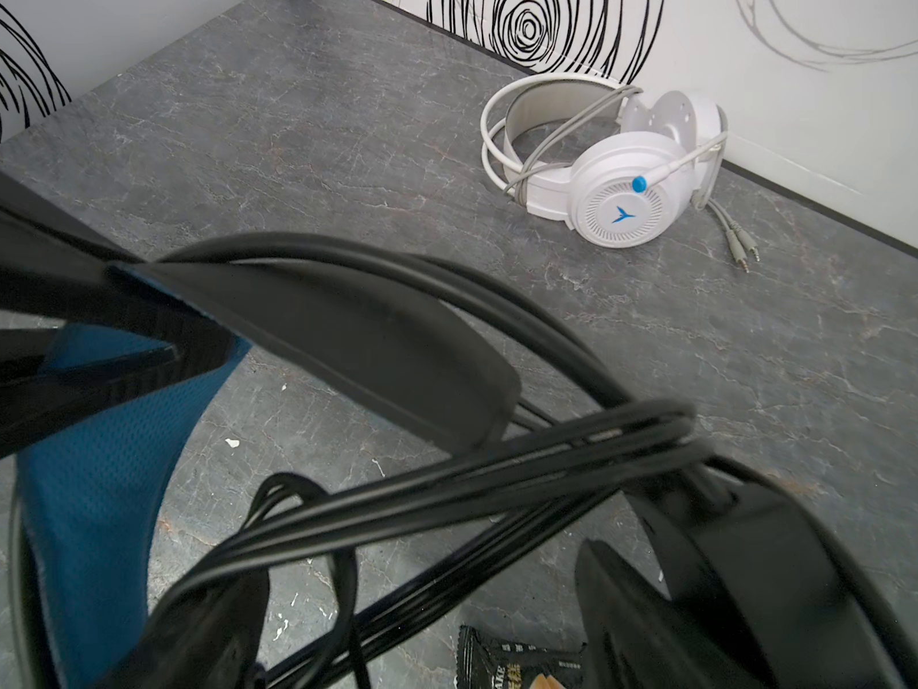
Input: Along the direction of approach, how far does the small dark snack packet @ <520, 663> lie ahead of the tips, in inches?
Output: Still 2.4 in.
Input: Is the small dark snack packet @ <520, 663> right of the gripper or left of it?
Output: I'm going with right.
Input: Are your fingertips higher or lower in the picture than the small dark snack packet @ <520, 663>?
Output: The fingertips are higher in the picture.
